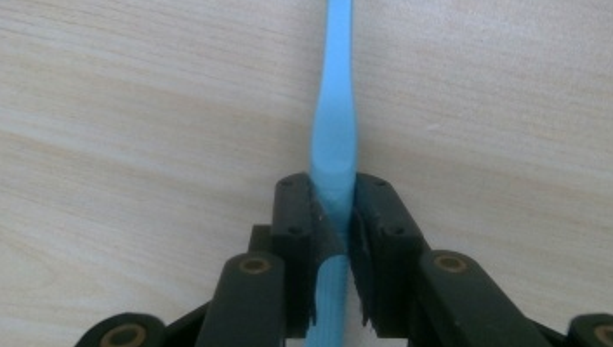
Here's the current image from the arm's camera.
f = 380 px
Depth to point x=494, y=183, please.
121 millimetres
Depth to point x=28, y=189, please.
128 millimetres
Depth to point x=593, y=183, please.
120 millimetres
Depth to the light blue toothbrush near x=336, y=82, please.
86 millimetres
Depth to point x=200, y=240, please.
129 millimetres
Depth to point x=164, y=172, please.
125 millimetres
